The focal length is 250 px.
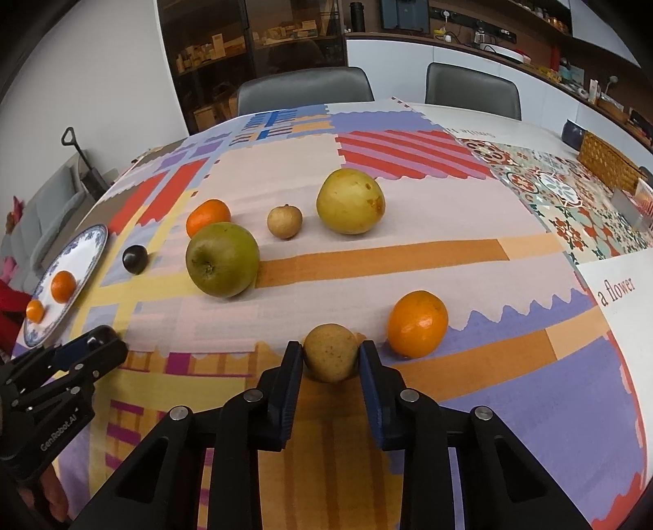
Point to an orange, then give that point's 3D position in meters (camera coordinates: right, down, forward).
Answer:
[416, 318], at (0.041, 0.018, 0.113)

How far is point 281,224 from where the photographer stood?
180 millimetres

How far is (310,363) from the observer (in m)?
0.112

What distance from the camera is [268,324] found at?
0.485 feet

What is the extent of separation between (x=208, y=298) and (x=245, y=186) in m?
0.153

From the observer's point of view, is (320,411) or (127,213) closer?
(320,411)

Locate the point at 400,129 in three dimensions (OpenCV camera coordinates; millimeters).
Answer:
(117, -253, 352)

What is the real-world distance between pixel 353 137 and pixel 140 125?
5.678ft

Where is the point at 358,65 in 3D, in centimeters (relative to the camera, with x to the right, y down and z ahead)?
(11.6, -90.6, 76.3)

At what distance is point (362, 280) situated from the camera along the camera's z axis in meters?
0.162

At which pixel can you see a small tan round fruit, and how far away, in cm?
[330,351], 10.9 cm

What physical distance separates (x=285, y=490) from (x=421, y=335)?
0.330 ft

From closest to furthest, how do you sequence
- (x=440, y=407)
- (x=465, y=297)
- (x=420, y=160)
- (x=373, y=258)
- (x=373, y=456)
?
(x=440, y=407) < (x=373, y=456) < (x=465, y=297) < (x=373, y=258) < (x=420, y=160)

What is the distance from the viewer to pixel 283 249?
187 mm

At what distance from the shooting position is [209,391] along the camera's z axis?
122 mm

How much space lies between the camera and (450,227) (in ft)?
0.617

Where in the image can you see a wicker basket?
[608,162]

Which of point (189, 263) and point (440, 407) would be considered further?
point (189, 263)

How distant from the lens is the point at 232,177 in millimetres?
283

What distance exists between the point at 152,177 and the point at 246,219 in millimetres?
328

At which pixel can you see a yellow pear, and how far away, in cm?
(350,201), 15.9 cm
